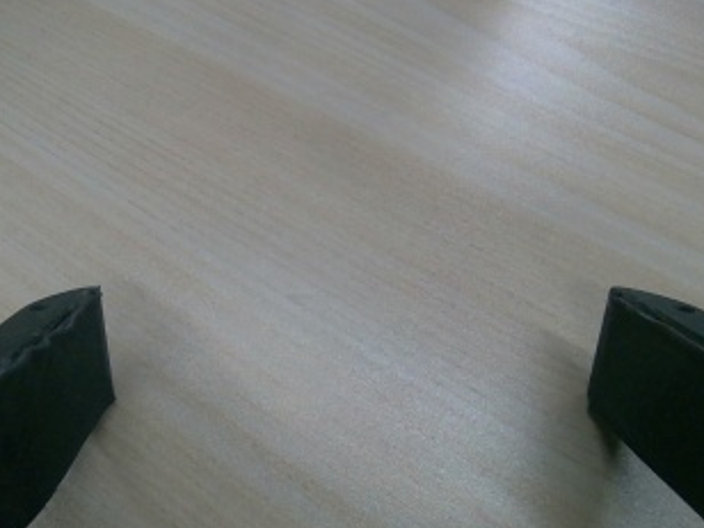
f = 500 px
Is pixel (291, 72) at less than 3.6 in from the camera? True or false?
False
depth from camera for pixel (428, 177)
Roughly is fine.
The camera is separated from pixel (428, 177) by 5 in.
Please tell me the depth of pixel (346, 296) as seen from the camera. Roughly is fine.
The camera's distance to pixel (346, 296) comes out to 4 in.
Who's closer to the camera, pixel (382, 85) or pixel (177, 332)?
Of pixel (177, 332) and pixel (382, 85), the one nearer the lens is pixel (177, 332).
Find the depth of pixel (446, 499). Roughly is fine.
The distance from the camera to pixel (446, 499) is 4 in.
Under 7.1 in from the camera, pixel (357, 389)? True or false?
True
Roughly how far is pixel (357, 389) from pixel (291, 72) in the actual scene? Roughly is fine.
The actual distance between pixel (357, 389) and pixel (291, 72) is close to 4 in.
